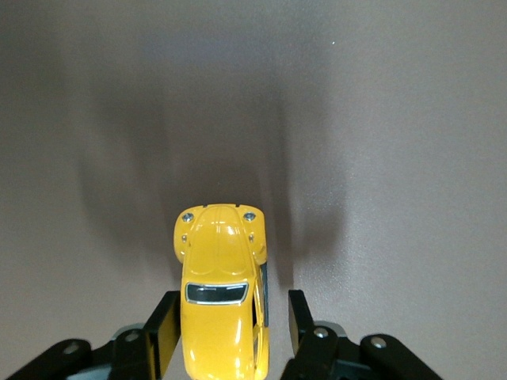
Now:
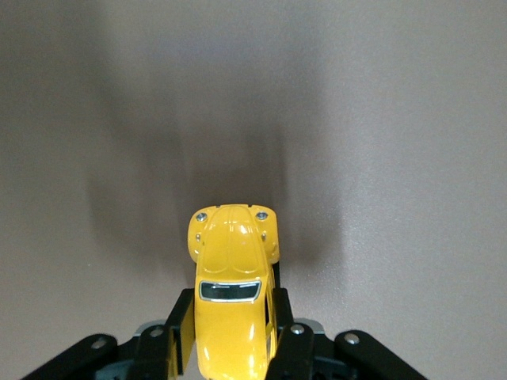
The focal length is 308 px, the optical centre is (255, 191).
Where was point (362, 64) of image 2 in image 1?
[372, 290]
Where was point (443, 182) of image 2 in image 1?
out of view
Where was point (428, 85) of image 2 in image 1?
[432, 312]
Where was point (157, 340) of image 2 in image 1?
on the gripper
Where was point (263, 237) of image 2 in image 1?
moved
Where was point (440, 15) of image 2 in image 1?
[445, 253]
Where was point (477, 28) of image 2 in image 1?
[478, 266]
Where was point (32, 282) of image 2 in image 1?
out of view
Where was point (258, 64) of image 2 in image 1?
[276, 285]
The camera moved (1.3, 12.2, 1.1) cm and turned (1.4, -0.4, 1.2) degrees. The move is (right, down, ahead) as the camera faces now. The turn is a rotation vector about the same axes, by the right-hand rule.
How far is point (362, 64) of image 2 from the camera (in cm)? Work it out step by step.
In image 1: (372, 290)
Lens distortion: small
Corrected for the turn = (372, 290) rotated by (-1.4, 0.4, -1.2) degrees = (378, 296)
Shift in y = 296 - 64 = 232 px
Pixels from centre = 296 - 191 = 105 px
Depth = (focal length * move down - pixels from centre * move ahead) / shift = (308 * 12.2 - 105 * 1.1) / 232 = (3757.6 - 115.5) / 232 = 3642.1 / 232 = 15.7 cm
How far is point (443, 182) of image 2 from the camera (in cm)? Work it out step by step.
In image 1: out of view, so can't triangulate
Estimated depth ≈ 15.8 cm
